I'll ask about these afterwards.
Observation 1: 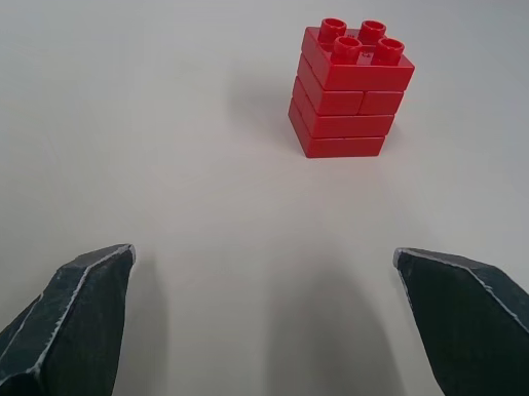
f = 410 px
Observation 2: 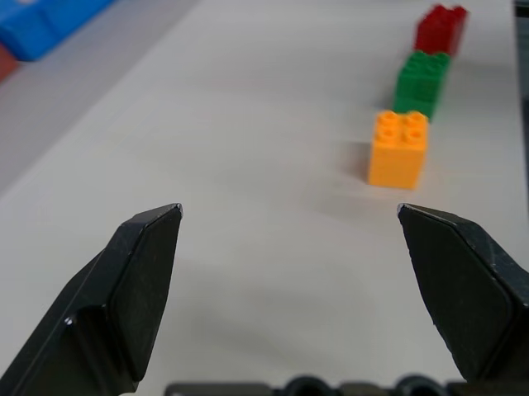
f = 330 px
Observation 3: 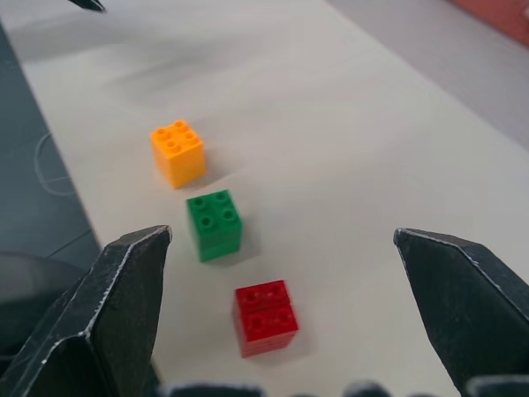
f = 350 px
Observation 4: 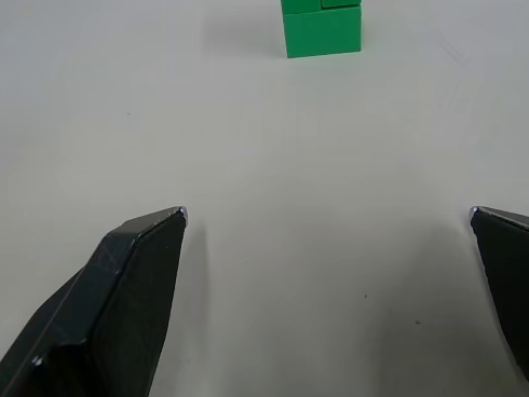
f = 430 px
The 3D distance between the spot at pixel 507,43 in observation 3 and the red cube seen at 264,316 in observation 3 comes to 51.0 cm.
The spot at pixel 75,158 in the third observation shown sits 28.6 cm from the camera.
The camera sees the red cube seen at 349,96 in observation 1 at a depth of 15.0 cm.
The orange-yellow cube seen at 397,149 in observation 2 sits 18.9 cm from the camera.
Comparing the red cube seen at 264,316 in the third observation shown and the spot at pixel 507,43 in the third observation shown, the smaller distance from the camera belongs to the red cube seen at 264,316 in the third observation shown.
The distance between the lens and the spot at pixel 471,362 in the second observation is 6.9 cm.
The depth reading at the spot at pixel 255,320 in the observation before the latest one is 19.6 cm.
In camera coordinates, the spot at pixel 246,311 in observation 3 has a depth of 19.7 cm.
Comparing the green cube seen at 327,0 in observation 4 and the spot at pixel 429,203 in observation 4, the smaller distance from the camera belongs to the spot at pixel 429,203 in observation 4.
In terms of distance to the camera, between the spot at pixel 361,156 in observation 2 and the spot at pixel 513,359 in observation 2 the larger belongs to the spot at pixel 361,156 in observation 2.
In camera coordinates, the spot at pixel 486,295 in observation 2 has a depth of 6.5 cm.
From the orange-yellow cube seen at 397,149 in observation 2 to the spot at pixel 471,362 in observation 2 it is 14.0 cm.
